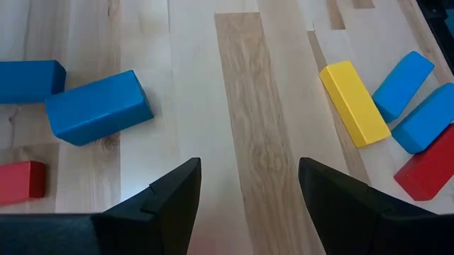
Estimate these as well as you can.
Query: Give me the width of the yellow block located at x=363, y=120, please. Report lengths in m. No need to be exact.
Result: 0.03 meters.
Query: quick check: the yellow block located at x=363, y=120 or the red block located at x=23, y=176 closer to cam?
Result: The red block.
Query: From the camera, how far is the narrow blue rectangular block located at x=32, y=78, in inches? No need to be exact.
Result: 7 inches.
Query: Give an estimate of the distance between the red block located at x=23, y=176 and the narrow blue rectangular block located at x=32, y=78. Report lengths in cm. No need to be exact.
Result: 7 centimeters.
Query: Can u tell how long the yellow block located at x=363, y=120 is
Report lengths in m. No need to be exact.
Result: 0.07 meters.
